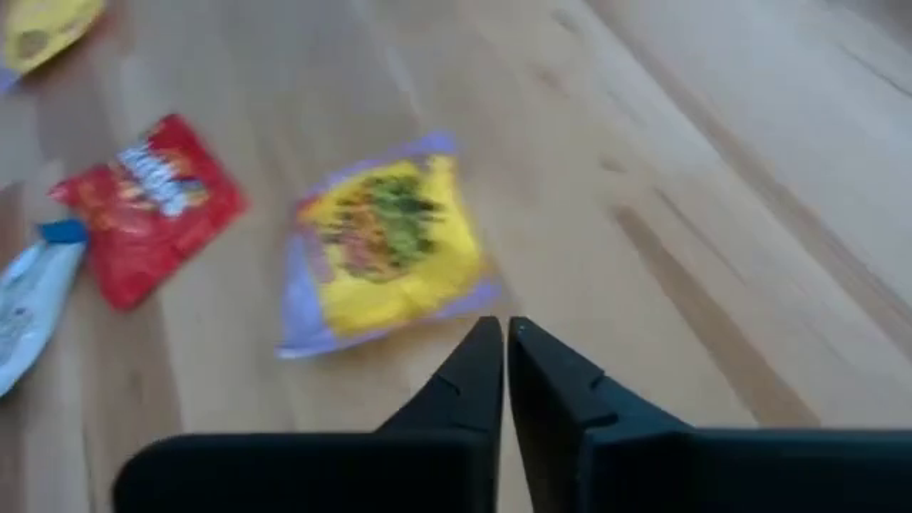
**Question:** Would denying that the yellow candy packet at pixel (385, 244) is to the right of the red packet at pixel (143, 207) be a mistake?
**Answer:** yes

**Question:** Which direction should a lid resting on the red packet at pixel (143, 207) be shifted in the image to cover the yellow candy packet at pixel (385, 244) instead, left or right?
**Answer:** right

